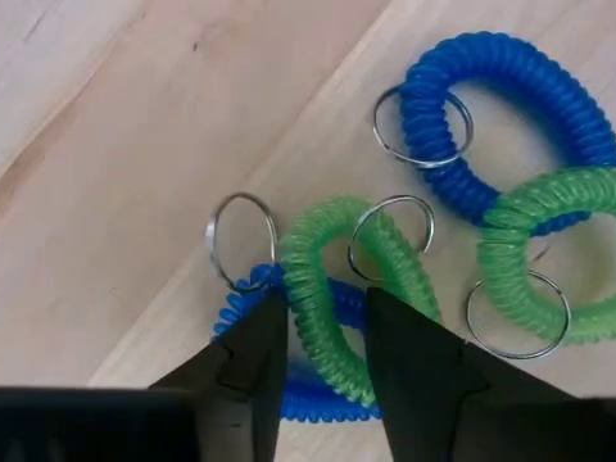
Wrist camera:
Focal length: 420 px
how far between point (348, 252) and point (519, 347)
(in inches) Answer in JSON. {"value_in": 2.3}
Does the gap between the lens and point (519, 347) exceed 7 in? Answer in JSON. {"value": false}
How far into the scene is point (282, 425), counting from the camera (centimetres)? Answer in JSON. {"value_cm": 11.9}
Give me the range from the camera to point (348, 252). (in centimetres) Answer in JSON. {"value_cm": 10.8}
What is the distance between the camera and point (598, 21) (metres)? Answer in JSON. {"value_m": 0.110}
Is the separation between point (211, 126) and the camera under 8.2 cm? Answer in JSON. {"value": false}
